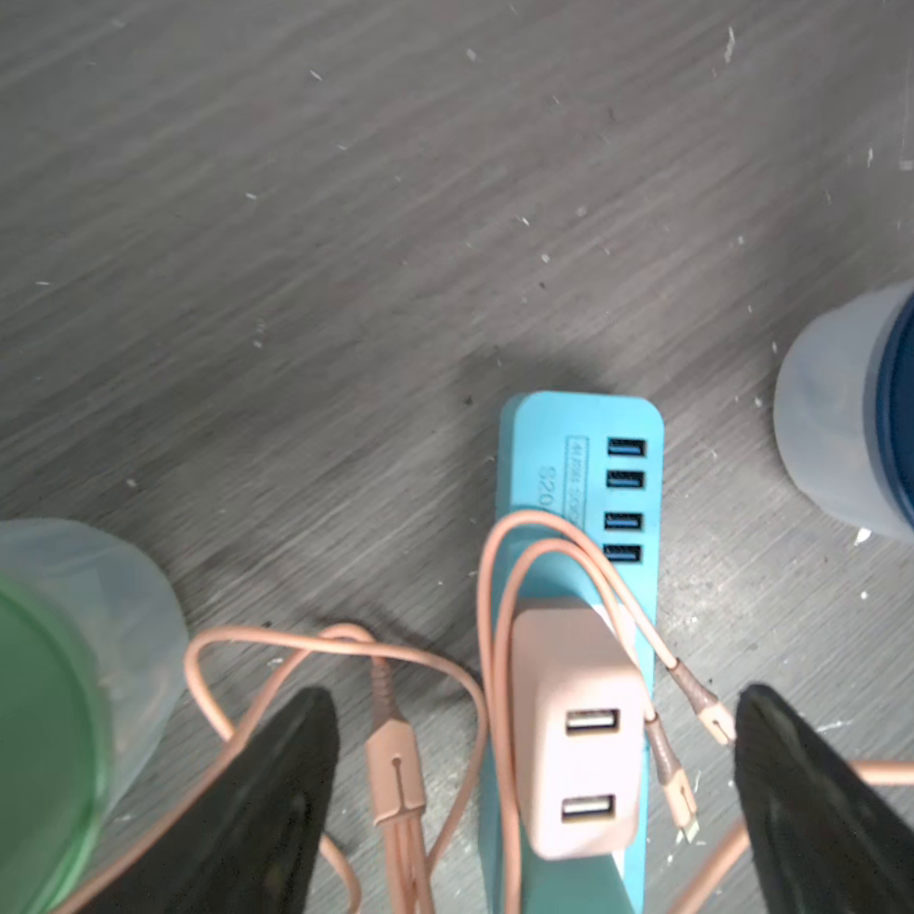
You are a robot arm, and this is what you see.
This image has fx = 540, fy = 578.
Side offset from my fingertips to the blue power strip?
Answer:
Right 2 centimeters.
What distance separates the blue power strip from the camera?
Answer:
16 centimeters.
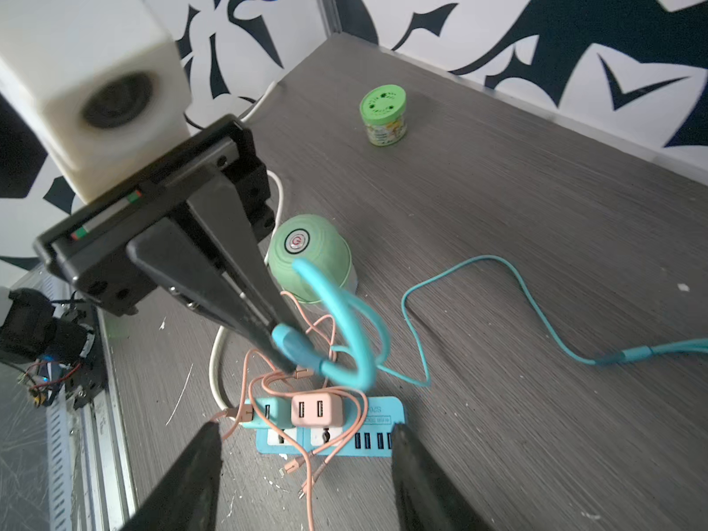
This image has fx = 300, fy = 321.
Side offset from my fingertips to the teal plug?
Answer:
Left 4 centimeters.
What distance separates the teal plug from the camera?
Answer:
28 centimeters.
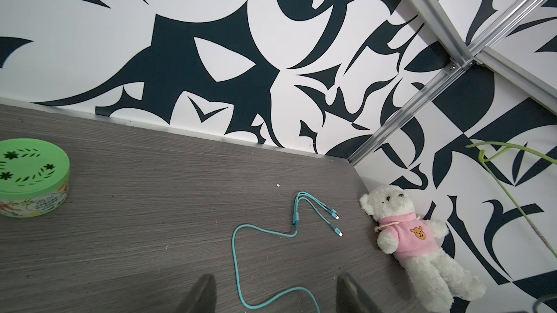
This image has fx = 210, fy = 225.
Side offset from my fingertips to the green jar at [24, 182]?
Answer:
Left 25 centimeters.
What distance separates the green jar at [24, 182] from the camera?
Answer:
21 centimeters.
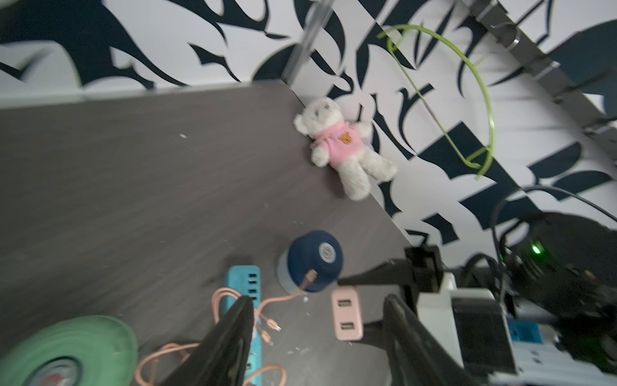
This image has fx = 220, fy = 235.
Side offset from my fingertips to the blue power strip?
Answer:
Left 11 centimeters.
What distance separates the blue power strip from the camera?
Answer:
34 centimeters.
